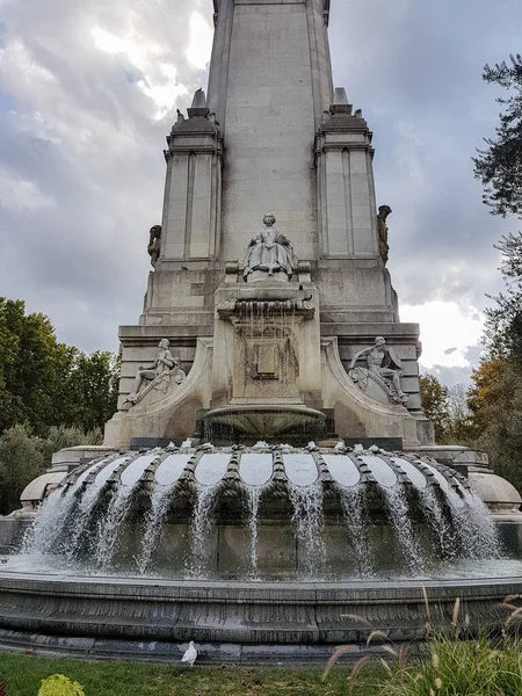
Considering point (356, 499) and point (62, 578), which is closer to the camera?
point (62, 578)

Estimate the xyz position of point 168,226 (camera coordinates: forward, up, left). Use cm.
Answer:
(1980, 409, 311)

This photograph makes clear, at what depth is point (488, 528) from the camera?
995 cm

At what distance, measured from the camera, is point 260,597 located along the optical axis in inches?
218

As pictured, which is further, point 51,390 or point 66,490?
point 51,390

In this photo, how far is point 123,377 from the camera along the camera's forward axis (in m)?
17.2

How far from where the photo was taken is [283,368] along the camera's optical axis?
1505 cm

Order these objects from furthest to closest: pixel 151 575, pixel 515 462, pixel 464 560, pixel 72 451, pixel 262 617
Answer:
pixel 515 462 > pixel 72 451 > pixel 464 560 > pixel 151 575 > pixel 262 617

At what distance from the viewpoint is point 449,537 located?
362 inches

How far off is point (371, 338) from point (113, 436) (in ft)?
25.4

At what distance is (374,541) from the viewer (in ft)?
28.5

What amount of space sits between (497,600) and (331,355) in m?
10.7

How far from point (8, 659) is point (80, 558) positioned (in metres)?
4.24

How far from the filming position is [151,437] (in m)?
14.2

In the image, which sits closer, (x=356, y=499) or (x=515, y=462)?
(x=356, y=499)

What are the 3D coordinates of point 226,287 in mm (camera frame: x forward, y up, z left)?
(16344, 1695, 953)

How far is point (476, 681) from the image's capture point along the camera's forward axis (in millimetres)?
3232

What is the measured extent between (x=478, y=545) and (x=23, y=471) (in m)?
29.6

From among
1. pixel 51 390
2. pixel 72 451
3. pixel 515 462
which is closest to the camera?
pixel 72 451

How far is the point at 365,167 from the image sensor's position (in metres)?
20.1

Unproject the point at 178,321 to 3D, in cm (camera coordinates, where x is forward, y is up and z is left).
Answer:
(1784, 79, 252)

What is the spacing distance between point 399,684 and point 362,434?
1151 cm

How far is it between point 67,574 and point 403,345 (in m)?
12.3
